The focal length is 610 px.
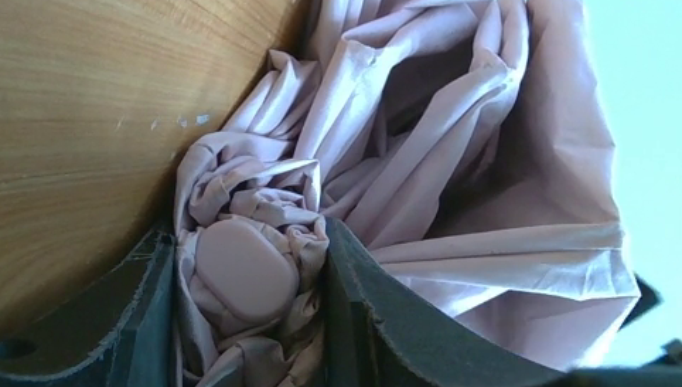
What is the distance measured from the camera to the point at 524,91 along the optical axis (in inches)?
7.34

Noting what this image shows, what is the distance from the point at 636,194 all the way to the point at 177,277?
73.1cm

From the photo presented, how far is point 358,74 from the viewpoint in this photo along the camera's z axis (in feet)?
0.546

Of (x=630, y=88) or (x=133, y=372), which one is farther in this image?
(x=630, y=88)

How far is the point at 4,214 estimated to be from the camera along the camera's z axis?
77 mm

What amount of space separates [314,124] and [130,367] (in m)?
0.099

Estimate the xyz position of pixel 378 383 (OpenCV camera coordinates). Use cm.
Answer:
(0.4, 2.4, 8.0)

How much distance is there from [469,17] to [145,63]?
11.4cm

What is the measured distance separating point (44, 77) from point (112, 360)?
0.118ft

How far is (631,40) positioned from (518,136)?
63.5cm

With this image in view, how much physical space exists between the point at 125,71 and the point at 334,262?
53 mm

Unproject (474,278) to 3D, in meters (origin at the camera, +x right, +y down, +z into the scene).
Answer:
(0.032, 0.021, 0.158)

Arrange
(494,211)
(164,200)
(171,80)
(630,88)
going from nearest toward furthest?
(171,80) < (164,200) < (494,211) < (630,88)

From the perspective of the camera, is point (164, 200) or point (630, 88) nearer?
point (164, 200)

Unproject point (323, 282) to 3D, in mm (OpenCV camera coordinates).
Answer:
(-4, 19, 136)

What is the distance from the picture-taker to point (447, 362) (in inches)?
2.89

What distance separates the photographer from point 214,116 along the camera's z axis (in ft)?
0.481

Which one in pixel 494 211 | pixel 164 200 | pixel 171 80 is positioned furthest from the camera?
pixel 494 211

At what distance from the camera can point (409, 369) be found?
2.66 inches

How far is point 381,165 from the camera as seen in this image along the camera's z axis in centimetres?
18.0

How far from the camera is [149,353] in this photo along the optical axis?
0.089 metres

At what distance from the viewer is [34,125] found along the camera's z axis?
2.95 inches

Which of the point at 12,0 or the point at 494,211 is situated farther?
the point at 494,211
